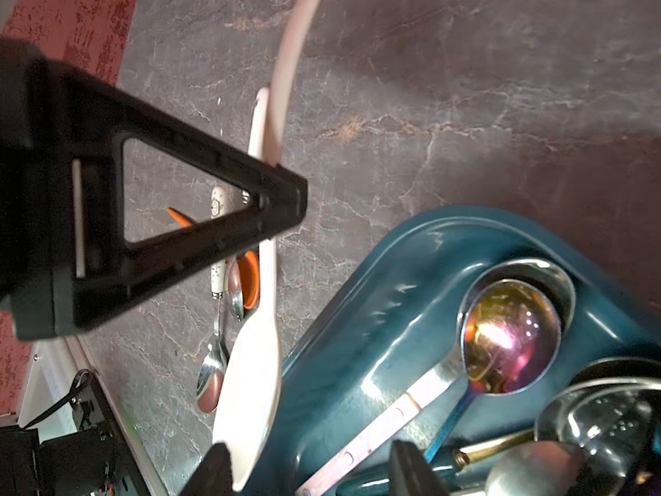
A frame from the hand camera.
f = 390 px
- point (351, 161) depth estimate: 0.262 m
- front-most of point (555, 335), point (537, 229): point (537, 229)
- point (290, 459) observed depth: 0.265 m
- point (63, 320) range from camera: 0.095 m
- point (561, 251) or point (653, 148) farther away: point (653, 148)
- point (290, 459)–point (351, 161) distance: 0.193 m
